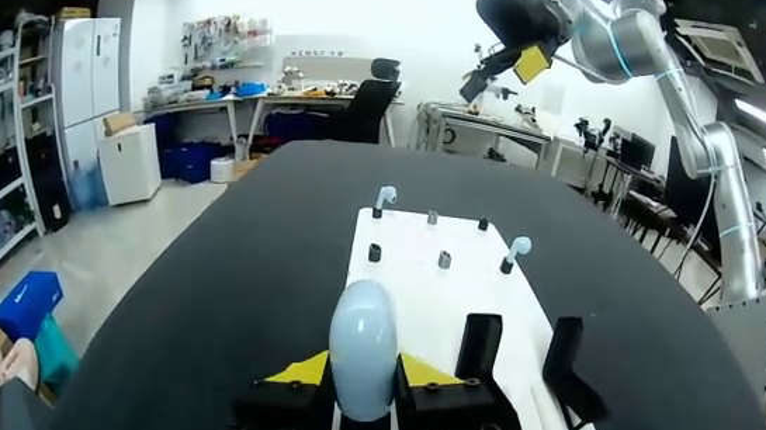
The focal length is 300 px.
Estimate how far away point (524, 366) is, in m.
0.160
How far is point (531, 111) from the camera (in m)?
2.065
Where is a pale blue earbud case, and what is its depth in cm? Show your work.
Position in the image: (363, 336)
Edges: (329, 351), (397, 351)
Apparent size = 397 − 329 = 68 px
Actual size ≈ 2.3 cm
Depth = focal length × actual size / apparent size = 300 × 2.3 / 68 = 10.1 cm
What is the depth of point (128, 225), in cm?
166.9
